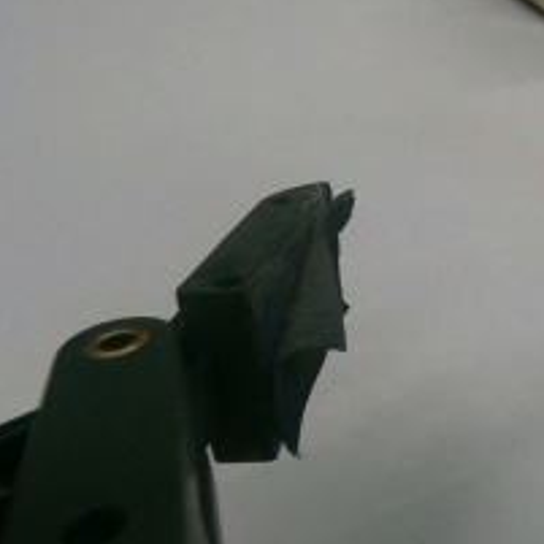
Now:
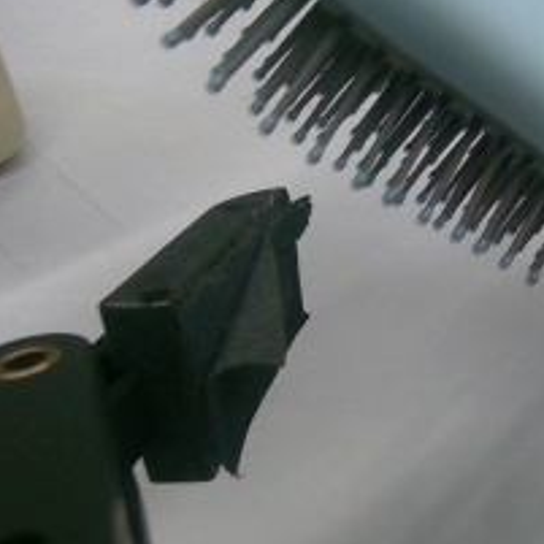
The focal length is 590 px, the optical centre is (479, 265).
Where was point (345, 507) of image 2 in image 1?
out of view
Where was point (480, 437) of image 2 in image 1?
out of view
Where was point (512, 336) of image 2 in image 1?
out of view
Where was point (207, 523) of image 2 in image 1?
out of view
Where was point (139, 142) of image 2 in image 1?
out of view
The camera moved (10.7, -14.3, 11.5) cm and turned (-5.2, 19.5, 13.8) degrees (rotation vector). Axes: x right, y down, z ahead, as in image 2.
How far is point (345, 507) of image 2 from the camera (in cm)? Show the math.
In image 1: out of view, so can't triangulate
Depth by eye ≈ 15.9 cm
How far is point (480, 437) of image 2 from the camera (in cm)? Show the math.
In image 1: out of view, so can't triangulate
Depth by eye ≈ 18.2 cm
